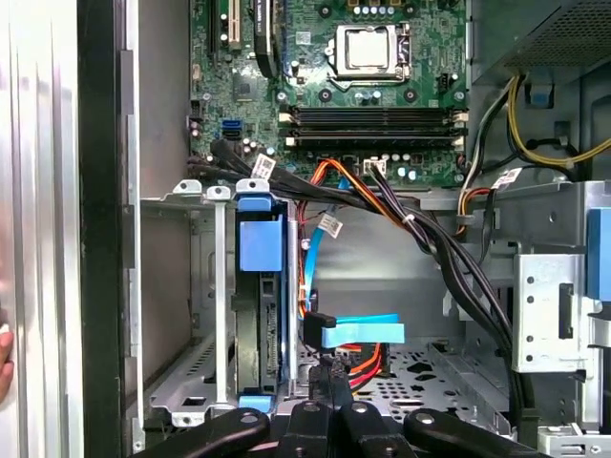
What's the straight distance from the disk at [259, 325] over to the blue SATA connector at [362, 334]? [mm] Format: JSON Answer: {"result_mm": 69}
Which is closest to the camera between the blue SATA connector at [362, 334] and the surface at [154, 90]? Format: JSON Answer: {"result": "blue SATA connector at [362, 334]"}
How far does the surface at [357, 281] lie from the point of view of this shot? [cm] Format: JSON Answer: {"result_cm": 35.4}
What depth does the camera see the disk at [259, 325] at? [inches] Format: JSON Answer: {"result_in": 8.1}
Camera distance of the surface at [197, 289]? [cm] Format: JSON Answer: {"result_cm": 35.1}
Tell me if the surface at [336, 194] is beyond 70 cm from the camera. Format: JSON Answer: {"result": false}
